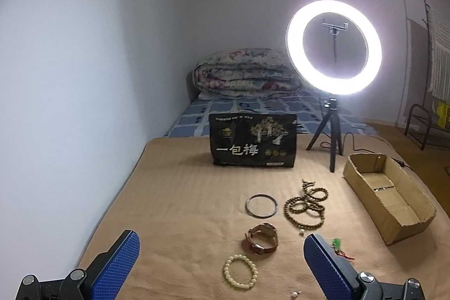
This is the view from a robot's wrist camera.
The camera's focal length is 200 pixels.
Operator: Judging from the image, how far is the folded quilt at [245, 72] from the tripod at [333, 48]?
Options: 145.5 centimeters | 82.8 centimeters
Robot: 82.8 centimeters
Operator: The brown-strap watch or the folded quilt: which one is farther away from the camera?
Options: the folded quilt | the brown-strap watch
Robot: the folded quilt
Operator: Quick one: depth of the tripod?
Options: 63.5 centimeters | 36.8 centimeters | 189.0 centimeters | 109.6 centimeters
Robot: 36.8 centimeters
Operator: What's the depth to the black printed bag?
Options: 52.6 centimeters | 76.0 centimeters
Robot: 52.6 centimeters
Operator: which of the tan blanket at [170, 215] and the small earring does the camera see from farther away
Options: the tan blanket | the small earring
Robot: the tan blanket
